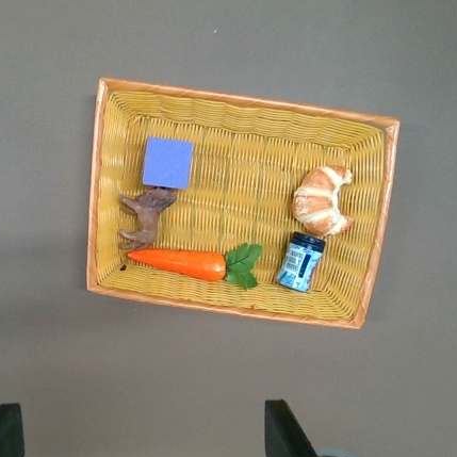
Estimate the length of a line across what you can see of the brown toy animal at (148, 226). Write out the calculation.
Actual size ≈ 8.1 cm
Opposite edges: (148, 191), (148, 247)
Size in pixels = 247 − 191 = 56 px
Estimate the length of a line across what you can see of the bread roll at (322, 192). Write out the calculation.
Actual size ≈ 9.5 cm
Opposite edges: (322, 166), (323, 236)
Size in pixels = √((323 − 322)² + (236 − 166)²) = 70 px
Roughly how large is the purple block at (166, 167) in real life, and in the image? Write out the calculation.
Actual size ≈ 6.1 cm
Opposite edges: (164, 187), (170, 139)
Size in pixels = √((170 − 164)² + (187 − 139)²) = 48 px
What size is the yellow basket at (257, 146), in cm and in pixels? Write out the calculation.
Actual size ≈ 39.4 cm
Opposite edges: (90, 185), (385, 224)
Size in pixels = √((385 − 90)² + (224 − 185)²) = 298 px
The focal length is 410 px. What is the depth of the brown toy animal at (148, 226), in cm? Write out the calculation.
Distance from the camera = focal length × actual size ÷ size in pixels = 410 × 8.1 ÷ 56 = 59.3 cm
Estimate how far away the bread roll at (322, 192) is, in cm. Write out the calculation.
Distance from the camera = focal length × actual size ÷ size in pixels = 410 × 9.5 ÷ 70 = 55.6 cm
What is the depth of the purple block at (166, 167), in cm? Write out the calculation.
Distance from the camera = focal length × actual size ÷ size in pixels = 410 × 6.1 ÷ 48 = 52.1 cm
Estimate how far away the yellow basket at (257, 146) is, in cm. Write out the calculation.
Distance from the camera = focal length × actual size ÷ size in pixels = 410 × 39.4 ÷ 298 = 54.2 cm
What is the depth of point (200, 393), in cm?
65.8
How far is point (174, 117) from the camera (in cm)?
57.1
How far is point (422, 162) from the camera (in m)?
0.591
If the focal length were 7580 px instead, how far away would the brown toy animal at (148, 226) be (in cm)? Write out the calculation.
Distance from the camera = focal length × actual size ÷ size in pixels = 7580 × 8.1 ÷ 56 = 1096.4 cm
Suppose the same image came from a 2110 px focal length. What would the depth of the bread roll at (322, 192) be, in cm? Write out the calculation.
Distance from the camera = focal length × actual size ÷ size in pixels = 2110 × 9.5 ÷ 70 = 286.4 cm
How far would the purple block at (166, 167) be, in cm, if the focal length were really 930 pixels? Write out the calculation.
Distance from the camera = focal length × actual size ÷ size in pixels = 930 × 6.1 ÷ 48 = 118.2 cm
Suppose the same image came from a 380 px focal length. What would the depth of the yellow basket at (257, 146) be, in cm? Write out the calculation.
Distance from the camera = focal length × actual size ÷ size in pixels = 380 × 39.4 ÷ 298 = 50.2 cm
